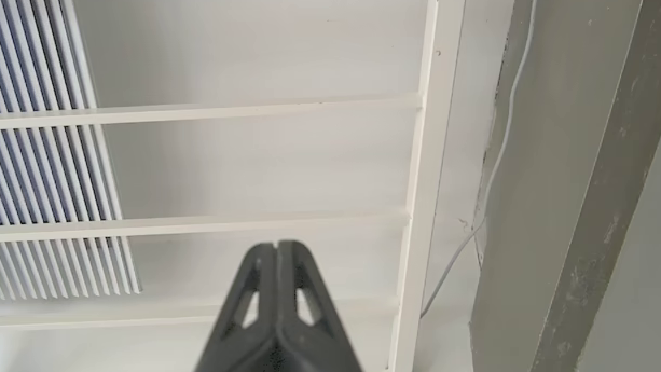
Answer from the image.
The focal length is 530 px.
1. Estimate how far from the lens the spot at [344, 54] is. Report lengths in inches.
approx. 39.2 inches
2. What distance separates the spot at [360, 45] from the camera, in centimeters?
approx. 99.1 centimeters
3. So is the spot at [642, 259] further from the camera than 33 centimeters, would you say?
yes
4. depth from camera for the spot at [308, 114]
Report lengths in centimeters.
approx. 103.9 centimeters
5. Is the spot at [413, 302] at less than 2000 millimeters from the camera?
yes
